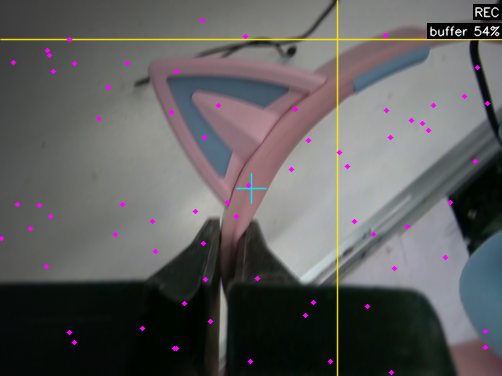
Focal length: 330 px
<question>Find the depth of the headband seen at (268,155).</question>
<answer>The headband seen at (268,155) sits about 10.7 centimeters away.</answer>
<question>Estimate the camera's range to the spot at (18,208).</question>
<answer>About 25.7 centimeters.</answer>
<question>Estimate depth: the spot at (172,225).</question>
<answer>I'd estimate 30.3 centimeters.</answer>
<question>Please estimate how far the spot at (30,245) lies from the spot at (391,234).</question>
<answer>It comes to 37.7 centimeters.</answer>
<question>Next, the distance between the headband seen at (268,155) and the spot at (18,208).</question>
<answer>Estimated: 24.6 centimeters.</answer>
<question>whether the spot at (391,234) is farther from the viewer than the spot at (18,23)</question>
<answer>yes</answer>
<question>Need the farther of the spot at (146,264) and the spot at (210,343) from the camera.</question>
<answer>I'd go with the spot at (146,264).</answer>
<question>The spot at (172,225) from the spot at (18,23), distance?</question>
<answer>Around 20.3 centimeters, point to point.</answer>
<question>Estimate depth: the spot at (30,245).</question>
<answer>Its depth is about 26.2 centimeters.</answer>
